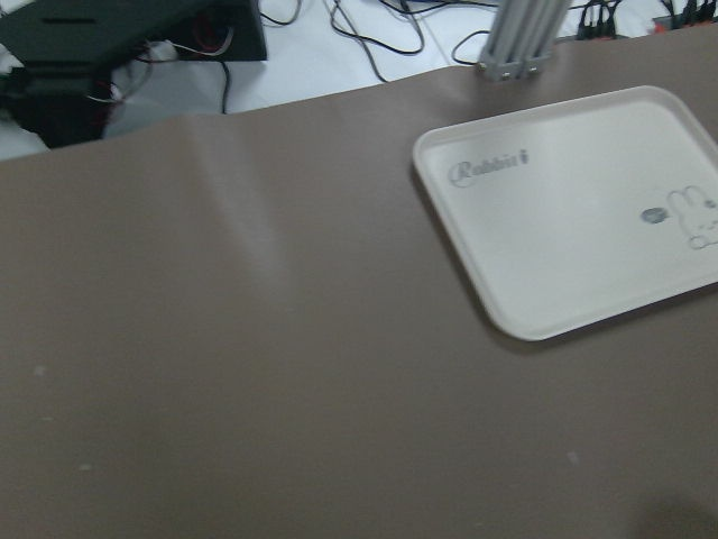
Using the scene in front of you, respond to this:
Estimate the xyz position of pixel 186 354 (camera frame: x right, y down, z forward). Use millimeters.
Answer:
(-132, 62, 399)

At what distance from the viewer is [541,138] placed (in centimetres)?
52.3

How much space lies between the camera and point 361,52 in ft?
2.33

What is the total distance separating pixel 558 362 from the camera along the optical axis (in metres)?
0.42

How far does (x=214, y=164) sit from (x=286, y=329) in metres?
0.17

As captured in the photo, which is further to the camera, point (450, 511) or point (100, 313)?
point (100, 313)

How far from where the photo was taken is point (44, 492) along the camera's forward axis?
35.0 centimetres

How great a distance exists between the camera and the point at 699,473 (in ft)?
1.28

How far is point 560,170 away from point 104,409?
17.60 inches

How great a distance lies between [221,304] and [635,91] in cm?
48.6

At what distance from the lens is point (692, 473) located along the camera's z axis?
0.39m

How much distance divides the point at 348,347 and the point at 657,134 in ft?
1.30

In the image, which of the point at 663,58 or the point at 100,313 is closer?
the point at 100,313

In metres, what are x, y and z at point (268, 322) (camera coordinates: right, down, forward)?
(-0.072, 0.040, 0.415)

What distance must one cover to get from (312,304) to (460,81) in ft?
0.98

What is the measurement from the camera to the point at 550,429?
0.40m

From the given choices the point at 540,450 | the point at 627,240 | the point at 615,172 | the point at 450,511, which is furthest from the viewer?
the point at 615,172

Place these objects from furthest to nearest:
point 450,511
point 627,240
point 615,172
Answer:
1. point 615,172
2. point 627,240
3. point 450,511

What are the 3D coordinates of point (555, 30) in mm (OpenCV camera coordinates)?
(195, -240, 518)

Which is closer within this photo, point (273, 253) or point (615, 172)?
point (273, 253)

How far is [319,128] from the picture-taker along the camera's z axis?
0.51 metres

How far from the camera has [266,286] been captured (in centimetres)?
42.8

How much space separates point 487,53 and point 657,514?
0.45m
